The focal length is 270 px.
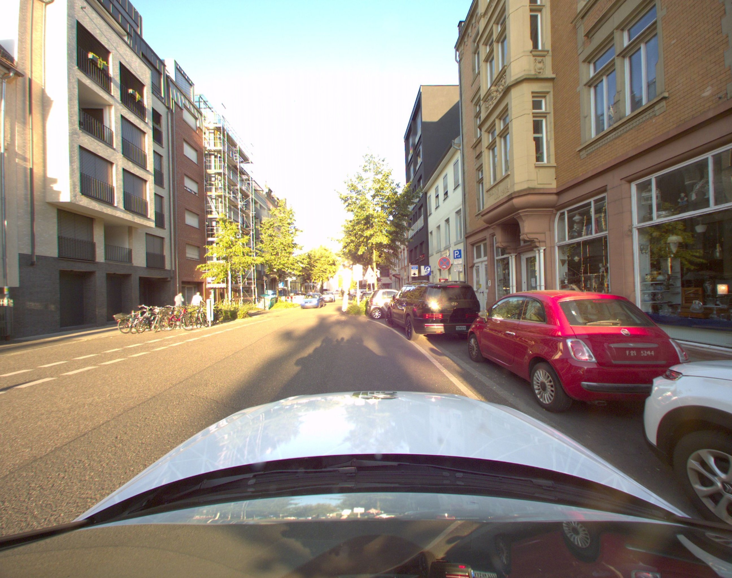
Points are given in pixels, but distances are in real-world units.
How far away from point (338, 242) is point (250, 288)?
15.4 meters

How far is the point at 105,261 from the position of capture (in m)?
14.8

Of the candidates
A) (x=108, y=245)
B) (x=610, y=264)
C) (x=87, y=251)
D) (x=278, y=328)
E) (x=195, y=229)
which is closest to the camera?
(x=610, y=264)

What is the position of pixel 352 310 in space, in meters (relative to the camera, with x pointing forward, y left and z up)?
(17.79, 1.20, -1.48)

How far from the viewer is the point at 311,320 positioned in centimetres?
1370

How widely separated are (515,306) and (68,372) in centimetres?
884

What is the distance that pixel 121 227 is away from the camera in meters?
16.6

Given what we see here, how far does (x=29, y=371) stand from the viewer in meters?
5.95

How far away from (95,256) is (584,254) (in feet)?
82.1

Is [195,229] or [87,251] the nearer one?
[87,251]

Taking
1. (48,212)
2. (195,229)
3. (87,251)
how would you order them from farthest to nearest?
(195,229) → (87,251) → (48,212)

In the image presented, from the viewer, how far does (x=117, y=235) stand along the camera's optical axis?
16565 millimetres

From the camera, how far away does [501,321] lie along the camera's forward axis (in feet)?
15.3

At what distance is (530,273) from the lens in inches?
427

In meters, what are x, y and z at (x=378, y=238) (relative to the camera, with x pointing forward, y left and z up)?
(17.88, -0.45, 3.16)

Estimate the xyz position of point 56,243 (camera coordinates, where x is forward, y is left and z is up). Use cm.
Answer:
(1237, 1424, 195)

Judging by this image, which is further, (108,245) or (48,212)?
(108,245)

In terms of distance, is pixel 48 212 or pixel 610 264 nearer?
pixel 610 264

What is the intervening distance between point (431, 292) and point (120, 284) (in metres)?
19.0

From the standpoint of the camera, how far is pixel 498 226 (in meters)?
10.8

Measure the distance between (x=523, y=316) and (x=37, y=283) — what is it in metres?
18.1

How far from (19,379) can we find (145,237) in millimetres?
15414

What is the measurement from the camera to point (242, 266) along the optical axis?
57.7 ft
